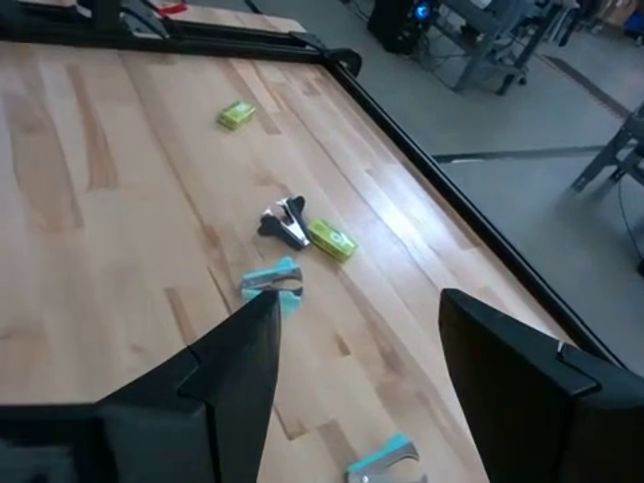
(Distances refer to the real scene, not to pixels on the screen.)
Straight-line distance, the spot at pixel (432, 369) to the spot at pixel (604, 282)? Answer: 226.1 cm
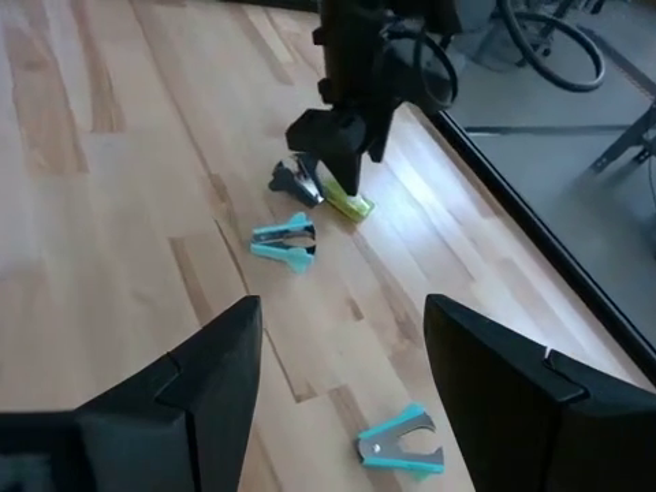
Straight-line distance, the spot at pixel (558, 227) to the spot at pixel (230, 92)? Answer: 216.6 cm
